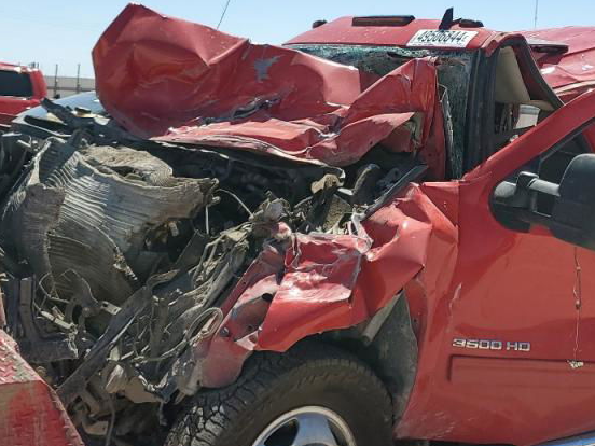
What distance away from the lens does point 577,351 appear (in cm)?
414

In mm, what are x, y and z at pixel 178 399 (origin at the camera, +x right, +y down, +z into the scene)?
(-396, 595, 3633)

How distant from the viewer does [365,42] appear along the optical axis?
510 cm

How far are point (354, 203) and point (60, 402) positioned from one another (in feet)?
3.94

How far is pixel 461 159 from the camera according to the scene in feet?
13.4

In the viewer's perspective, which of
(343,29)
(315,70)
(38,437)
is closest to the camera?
(38,437)

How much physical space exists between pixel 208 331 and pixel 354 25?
101 inches

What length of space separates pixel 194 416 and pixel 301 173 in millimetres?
1022

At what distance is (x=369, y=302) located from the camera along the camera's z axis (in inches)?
139

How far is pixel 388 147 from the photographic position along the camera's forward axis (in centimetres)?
405

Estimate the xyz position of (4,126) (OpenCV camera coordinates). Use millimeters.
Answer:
(-1481, -500, 5472)

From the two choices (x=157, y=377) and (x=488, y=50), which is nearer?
(x=157, y=377)

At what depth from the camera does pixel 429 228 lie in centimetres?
366

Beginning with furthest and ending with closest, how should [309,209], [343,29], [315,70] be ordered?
[343,29]
[315,70]
[309,209]

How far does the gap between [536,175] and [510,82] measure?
0.56 metres

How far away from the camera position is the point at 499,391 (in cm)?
400

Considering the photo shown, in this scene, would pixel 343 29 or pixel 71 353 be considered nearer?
pixel 71 353

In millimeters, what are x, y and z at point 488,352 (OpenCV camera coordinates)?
(732, 497, 3930)

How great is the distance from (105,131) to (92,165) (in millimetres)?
653

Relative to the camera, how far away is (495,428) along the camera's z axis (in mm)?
4070

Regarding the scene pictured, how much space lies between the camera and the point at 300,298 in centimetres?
337

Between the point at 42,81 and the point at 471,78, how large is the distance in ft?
49.6

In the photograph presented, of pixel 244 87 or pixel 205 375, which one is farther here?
pixel 244 87
